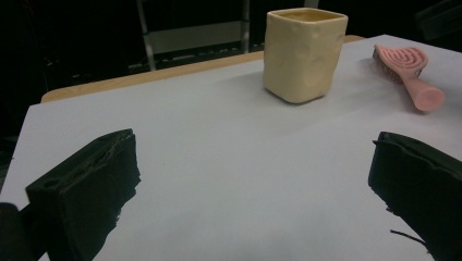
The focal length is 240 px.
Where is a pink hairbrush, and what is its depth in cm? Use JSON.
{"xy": [401, 62], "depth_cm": 39.3}
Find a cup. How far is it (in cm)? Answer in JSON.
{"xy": [305, 29], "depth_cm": 27.1}
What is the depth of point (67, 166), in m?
0.06
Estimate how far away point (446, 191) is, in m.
0.06
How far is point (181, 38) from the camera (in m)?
1.70
